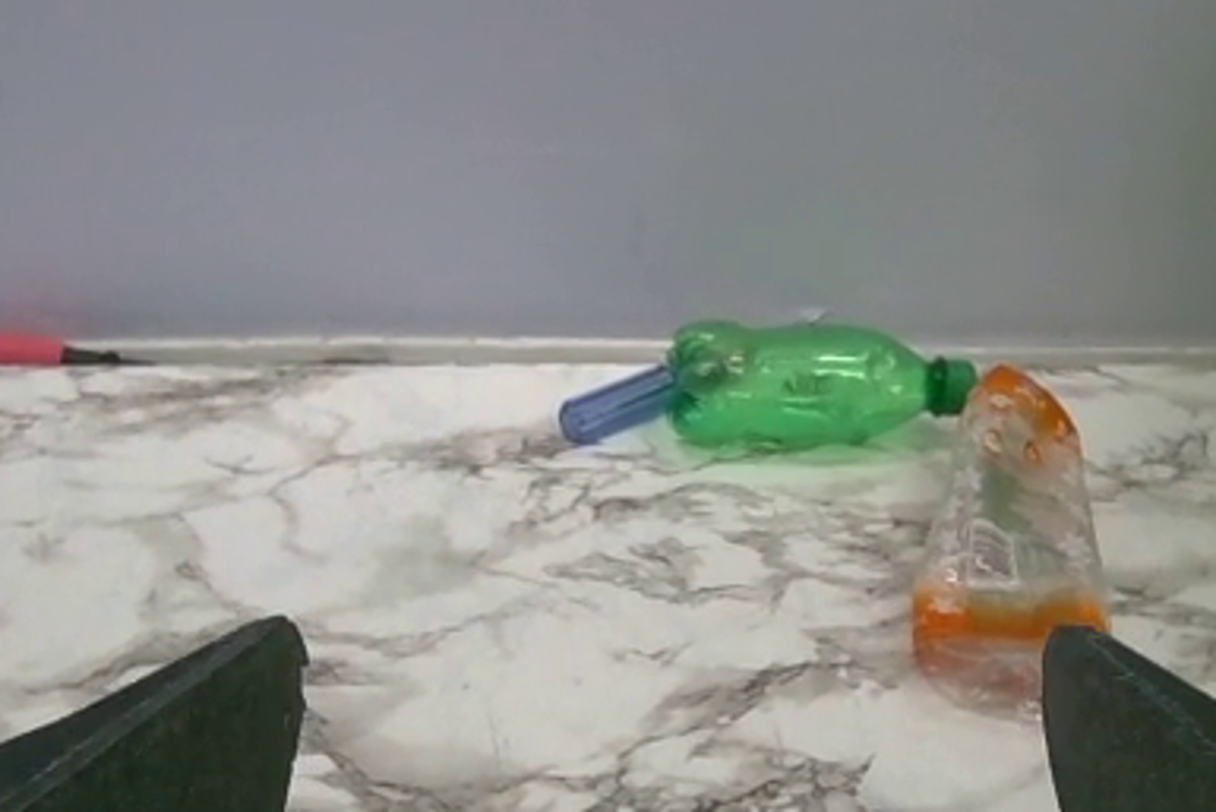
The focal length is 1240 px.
For horizontal centring in the photo, must the bottle near (1009, 576) travel left or right?
=> left
To reach the bottle near (1009, 576), which vertical direction in the picture must the green cap near (952, 377) travel?
=> down
Would the bottle near (1009, 576) turn out too wide for fingers spreading to 100 mm?
=> no
